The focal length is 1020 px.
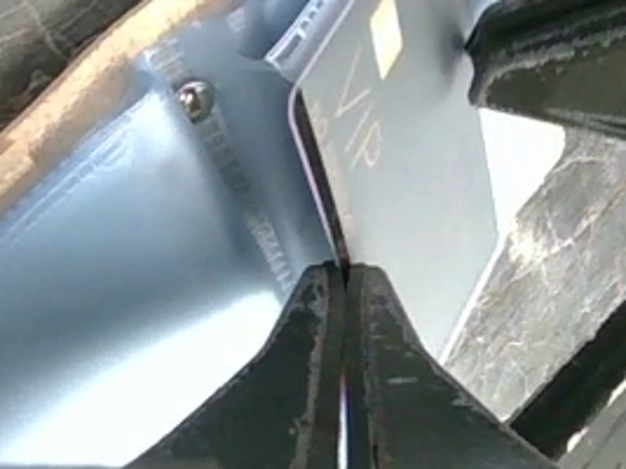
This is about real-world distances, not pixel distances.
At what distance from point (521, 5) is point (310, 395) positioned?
0.09 metres

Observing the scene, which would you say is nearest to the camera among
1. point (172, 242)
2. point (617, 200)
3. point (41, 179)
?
point (41, 179)

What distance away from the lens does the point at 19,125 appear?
121 millimetres

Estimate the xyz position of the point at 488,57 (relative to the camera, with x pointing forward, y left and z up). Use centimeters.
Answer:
(16.2, -2.9, 2.9)

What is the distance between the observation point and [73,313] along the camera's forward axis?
136 mm

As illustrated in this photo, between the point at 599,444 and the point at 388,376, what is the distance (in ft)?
0.77

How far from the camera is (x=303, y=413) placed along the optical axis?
0.301 ft

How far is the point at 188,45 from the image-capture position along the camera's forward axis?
13.5 cm

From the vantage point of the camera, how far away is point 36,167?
12.4 centimetres

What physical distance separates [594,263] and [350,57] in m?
0.15

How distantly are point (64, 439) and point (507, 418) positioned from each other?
144mm

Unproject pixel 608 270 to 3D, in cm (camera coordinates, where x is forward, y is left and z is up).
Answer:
(27.8, -8.2, -1.0)

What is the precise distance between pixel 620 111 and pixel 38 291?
9.6cm

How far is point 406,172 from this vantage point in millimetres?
165

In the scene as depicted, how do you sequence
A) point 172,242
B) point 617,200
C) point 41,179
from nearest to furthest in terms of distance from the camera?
point 41,179 < point 172,242 < point 617,200

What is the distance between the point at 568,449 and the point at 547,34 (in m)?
0.17

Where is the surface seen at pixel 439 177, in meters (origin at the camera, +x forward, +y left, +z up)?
(0.177, -0.022, 0.010)

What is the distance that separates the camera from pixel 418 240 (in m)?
0.18

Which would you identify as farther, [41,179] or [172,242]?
[172,242]

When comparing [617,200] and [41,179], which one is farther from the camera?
[617,200]

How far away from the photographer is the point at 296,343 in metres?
0.11

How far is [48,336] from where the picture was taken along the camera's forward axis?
0.441ft
